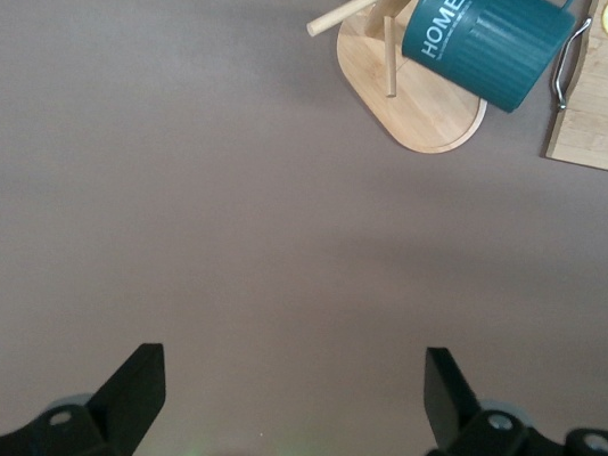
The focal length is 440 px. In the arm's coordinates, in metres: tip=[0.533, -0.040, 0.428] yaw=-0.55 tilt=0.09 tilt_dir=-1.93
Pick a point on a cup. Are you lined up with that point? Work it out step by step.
Cup: pixel (491, 34)
Going straight down, the gripper lands at: (310, 194)
Offset right in the image: about 0.129 m
Offset up in the image: about 0.149 m
Image right, in the arm's axes = (cos(yaw), sin(yaw)) = (cos(-0.55), sin(-0.55)) = (0.853, -0.523)
Image up, in the arm's axes = (-sin(yaw), cos(yaw)) = (0.523, 0.853)
Move = offset right * image right + offset up * image up = 0.129 * (0.853, -0.523) + 0.149 * (0.523, 0.853) = (0.188, 0.060) m
Target = tip + move = (0.533, -0.040) + (0.188, 0.060) = (0.721, 0.020) m
Length of the move = sqrt(0.188^2 + 0.060^2) = 0.197 m
Lined up (within 0.02 m)? 0.197 >= 0.02, so no
